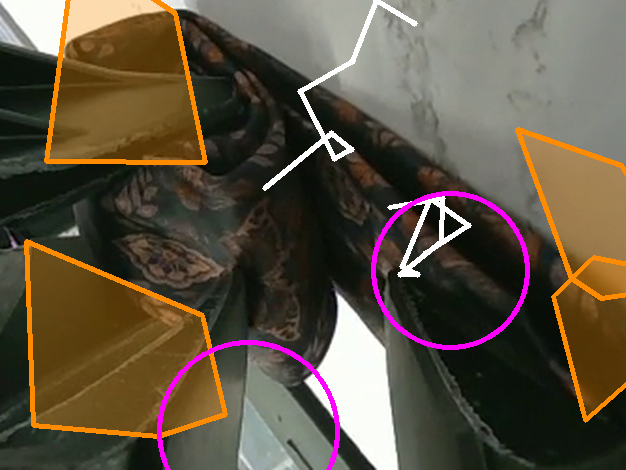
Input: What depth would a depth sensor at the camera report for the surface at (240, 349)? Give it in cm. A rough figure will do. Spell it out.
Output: fourteen centimetres
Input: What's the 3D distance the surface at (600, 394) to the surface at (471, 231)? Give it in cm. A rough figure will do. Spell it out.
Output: three centimetres
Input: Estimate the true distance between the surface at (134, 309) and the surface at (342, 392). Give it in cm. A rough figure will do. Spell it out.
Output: thirteen centimetres
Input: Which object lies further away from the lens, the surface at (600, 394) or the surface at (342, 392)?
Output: the surface at (342, 392)
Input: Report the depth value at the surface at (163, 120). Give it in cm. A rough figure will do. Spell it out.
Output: fourteen centimetres
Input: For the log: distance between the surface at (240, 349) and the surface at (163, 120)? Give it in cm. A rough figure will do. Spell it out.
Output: five centimetres
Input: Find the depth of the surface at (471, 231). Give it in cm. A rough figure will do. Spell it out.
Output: twelve centimetres
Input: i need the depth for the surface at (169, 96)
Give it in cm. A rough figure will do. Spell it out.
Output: fifteen centimetres
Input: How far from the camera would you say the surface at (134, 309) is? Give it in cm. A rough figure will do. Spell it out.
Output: sixteen centimetres
